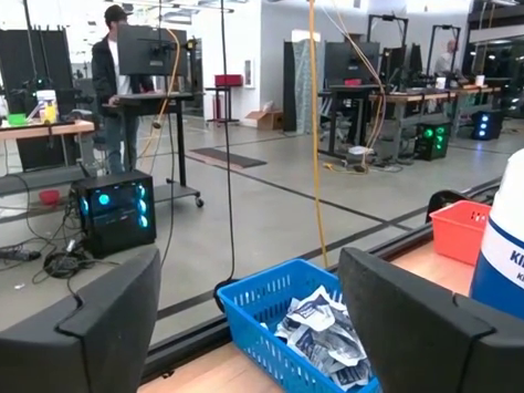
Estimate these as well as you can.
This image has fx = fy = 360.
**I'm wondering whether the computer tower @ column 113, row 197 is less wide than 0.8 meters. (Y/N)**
Y

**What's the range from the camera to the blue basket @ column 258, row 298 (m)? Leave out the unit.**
0.35

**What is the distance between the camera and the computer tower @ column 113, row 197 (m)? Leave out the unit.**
2.18

